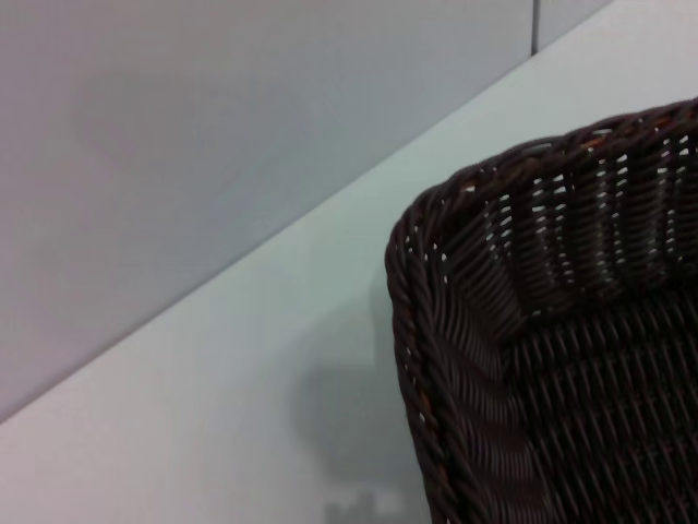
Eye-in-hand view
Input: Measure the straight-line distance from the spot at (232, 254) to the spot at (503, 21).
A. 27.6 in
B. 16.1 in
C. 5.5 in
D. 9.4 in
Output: D.
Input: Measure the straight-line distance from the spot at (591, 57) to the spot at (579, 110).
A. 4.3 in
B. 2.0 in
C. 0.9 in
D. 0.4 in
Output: B.
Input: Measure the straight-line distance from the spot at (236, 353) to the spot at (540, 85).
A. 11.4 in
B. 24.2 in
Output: A.
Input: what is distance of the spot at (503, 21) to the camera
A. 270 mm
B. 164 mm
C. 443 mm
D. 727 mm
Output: C.
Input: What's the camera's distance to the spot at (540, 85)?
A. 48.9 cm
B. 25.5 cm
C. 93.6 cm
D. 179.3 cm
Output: A.
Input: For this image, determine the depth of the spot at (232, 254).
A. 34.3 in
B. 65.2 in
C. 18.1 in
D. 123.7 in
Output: C.
